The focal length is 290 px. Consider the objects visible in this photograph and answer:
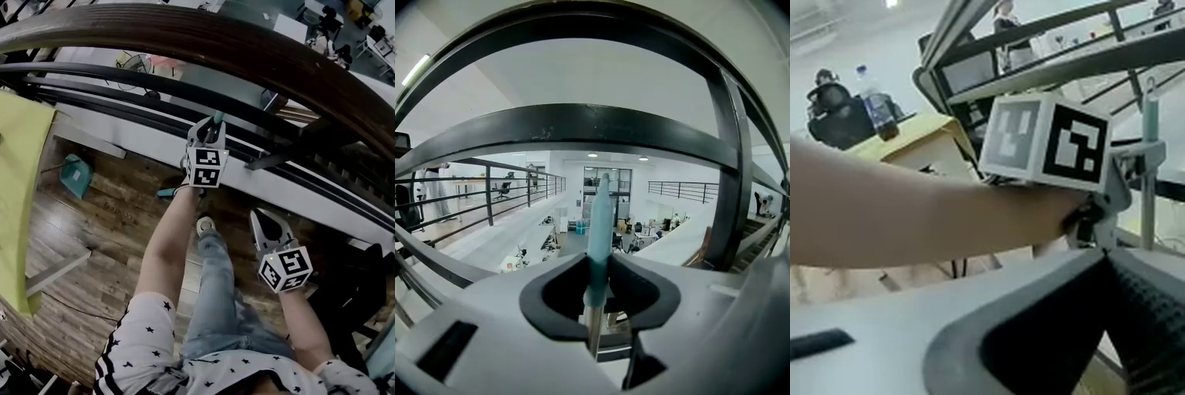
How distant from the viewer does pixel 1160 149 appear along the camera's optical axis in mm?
273

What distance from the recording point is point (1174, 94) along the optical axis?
1.916 m

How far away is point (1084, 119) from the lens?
20.1 cm

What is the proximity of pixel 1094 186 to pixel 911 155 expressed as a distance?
547 mm

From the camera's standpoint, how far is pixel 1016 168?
0.706 feet

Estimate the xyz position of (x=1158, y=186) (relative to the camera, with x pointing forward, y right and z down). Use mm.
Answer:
(316, 206, -5)

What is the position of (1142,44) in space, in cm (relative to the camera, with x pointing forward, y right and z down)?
(22.1, 14.1, -14.4)

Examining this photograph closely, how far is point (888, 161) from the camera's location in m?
0.670

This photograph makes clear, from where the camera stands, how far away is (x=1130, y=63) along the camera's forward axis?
9.82 inches

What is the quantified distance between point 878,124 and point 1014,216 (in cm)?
73.7

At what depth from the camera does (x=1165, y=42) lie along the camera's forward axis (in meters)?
0.196

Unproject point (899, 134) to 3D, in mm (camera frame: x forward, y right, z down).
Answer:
(908, -270, -178)

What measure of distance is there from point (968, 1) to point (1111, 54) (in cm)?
38.6

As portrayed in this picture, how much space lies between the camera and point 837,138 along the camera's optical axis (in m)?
1.797

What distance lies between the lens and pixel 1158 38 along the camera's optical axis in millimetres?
199
